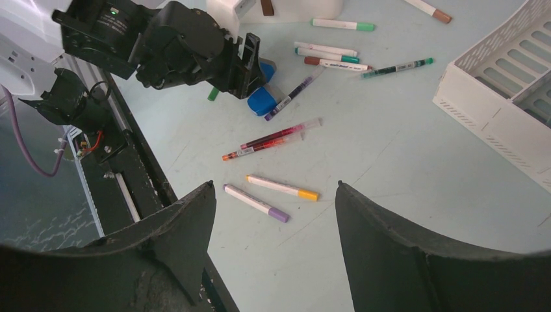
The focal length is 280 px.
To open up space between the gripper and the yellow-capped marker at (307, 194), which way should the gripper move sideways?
Left.
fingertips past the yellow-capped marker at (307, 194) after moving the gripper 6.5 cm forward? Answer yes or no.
No.
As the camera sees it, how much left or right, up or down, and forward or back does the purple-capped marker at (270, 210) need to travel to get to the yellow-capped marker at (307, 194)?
Right: 5.5 cm; up: 2.6 cm; back: 0.5 cm.
